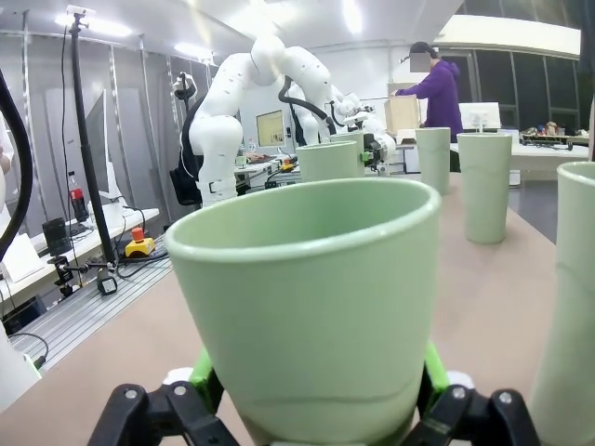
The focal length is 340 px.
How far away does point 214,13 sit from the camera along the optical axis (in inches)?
132.91

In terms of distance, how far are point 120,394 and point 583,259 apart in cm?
18.6

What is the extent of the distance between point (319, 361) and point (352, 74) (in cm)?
611.2

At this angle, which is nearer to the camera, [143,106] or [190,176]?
[190,176]

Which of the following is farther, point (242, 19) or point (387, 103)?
point (242, 19)

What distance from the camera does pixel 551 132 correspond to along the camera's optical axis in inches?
178.15

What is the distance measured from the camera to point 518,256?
15.35 inches

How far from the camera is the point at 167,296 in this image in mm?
429

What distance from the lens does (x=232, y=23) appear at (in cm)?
379.9

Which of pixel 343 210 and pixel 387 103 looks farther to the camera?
pixel 387 103

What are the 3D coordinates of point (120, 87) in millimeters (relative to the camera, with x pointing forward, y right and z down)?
(3552, -2277, -1859)

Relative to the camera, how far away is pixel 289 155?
3.71 meters

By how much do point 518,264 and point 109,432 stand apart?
0.46m

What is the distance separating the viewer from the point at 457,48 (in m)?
4.78

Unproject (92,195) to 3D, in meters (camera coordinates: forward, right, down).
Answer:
(0.656, -0.470, -0.085)

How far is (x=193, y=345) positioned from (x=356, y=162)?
0.32m

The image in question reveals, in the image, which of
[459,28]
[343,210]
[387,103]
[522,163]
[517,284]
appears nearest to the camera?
[343,210]

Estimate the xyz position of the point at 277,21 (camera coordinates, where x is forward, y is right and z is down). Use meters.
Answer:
(3.986, -0.284, -2.948)

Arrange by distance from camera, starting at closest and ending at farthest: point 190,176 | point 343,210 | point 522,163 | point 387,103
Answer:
point 343,210, point 522,163, point 387,103, point 190,176

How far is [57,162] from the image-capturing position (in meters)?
2.91

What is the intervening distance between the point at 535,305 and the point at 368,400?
1.004 ft

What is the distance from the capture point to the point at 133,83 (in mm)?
3764

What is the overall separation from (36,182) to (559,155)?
173.92 inches
